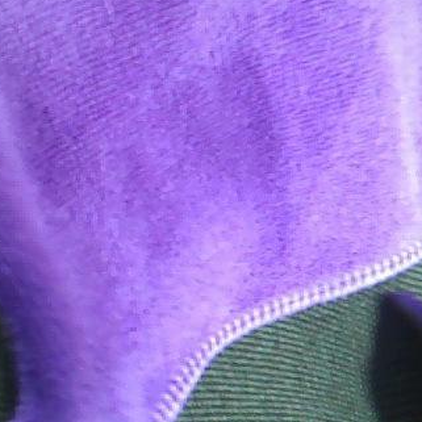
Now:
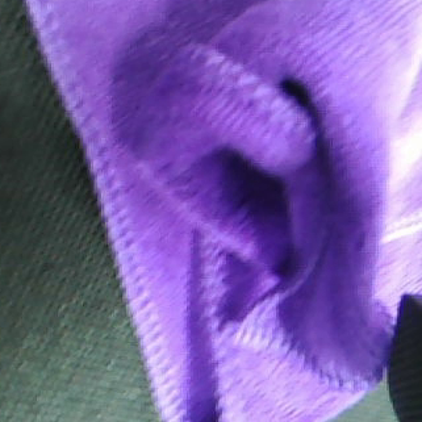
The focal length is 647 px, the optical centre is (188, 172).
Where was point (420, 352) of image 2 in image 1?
on the gripper
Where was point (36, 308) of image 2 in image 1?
out of view
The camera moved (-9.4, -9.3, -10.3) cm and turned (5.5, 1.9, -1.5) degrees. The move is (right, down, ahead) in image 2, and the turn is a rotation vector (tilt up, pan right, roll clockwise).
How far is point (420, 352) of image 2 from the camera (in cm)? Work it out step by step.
Same point in image 1: it moves with the camera, so can't triangulate
Estimated depth ≈ 10.8 cm
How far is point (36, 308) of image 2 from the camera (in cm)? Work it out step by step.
Same point in image 1: out of view, so can't triangulate
Estimated depth ≈ 12.1 cm
